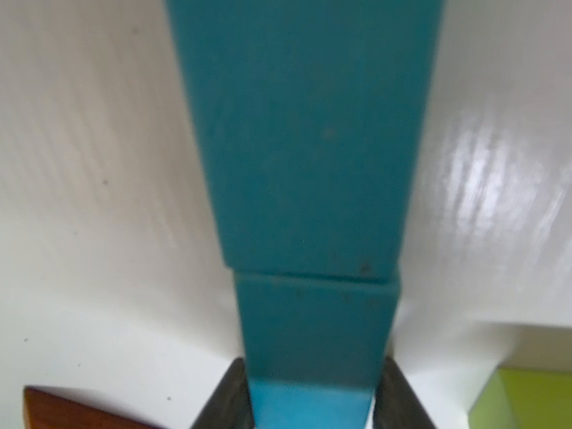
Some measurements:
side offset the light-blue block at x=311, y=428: 0.001 m left
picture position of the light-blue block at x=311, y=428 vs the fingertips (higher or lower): lower
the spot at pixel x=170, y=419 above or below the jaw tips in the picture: below
